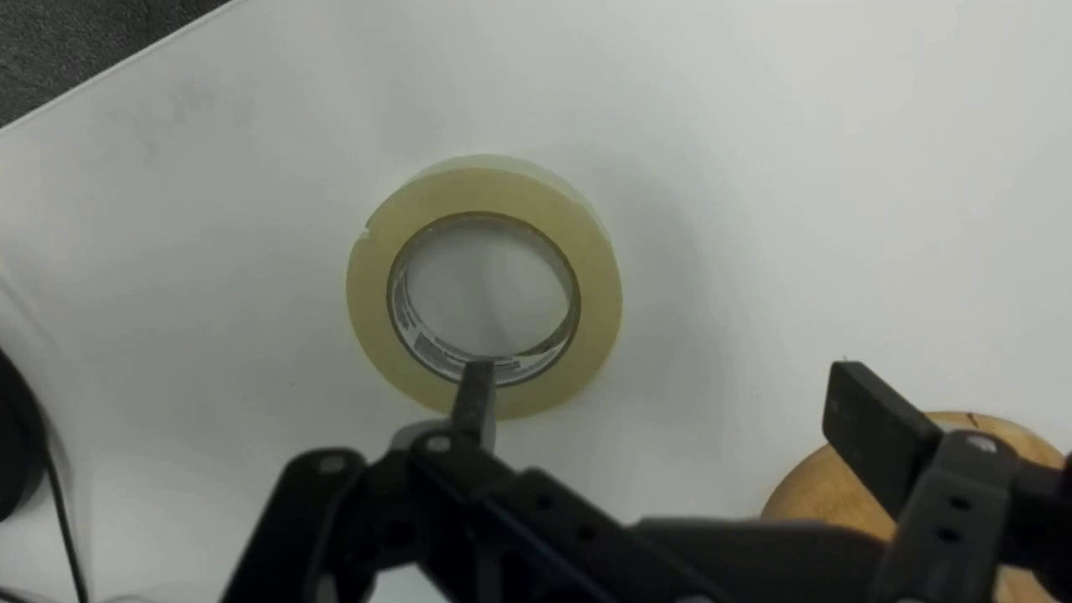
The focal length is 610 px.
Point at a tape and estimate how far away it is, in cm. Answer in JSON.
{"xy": [481, 187], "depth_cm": 24.0}
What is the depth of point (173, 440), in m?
0.326
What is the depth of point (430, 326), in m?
0.290
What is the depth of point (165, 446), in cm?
32.8
